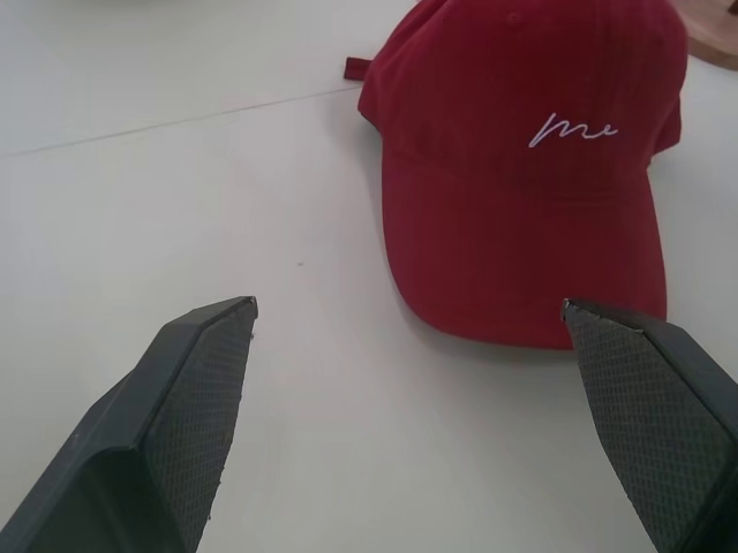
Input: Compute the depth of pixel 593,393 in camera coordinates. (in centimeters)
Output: It's roughly 8.9 cm from the lens.
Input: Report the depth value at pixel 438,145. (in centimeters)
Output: Somewhere near 23.9 cm.
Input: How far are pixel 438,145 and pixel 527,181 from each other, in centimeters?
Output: Estimated: 4.9 cm.
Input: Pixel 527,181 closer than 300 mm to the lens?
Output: yes
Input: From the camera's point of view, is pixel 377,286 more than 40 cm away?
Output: no
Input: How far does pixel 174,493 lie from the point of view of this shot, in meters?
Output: 0.063 m from the camera.
